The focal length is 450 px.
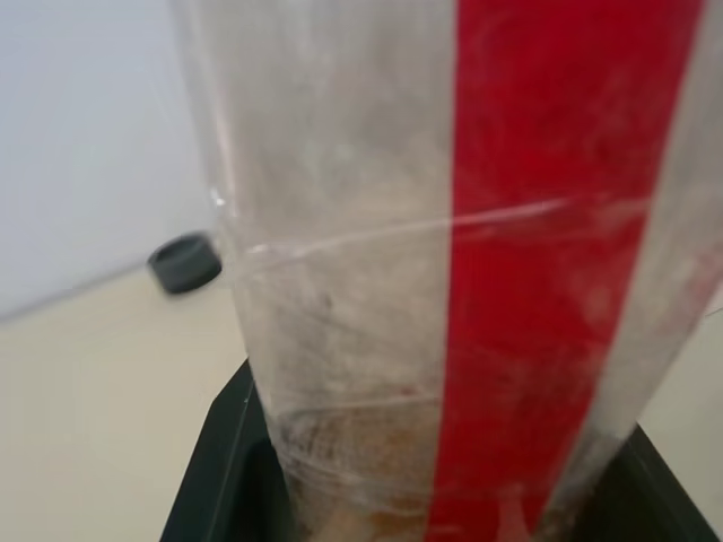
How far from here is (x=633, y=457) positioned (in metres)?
0.066

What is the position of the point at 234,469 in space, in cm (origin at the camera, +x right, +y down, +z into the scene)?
(-1.7, 2.7, 6.0)

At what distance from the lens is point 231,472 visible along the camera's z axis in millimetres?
60

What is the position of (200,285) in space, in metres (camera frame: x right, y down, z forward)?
(-0.147, 0.010, 0.405)

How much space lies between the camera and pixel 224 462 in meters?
0.061

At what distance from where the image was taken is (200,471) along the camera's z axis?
62 mm

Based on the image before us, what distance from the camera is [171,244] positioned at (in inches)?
16.67

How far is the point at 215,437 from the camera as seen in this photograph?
0.216 ft

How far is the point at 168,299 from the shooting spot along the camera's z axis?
1.366 feet

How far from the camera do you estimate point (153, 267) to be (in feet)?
1.332

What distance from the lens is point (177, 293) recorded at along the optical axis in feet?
1.332
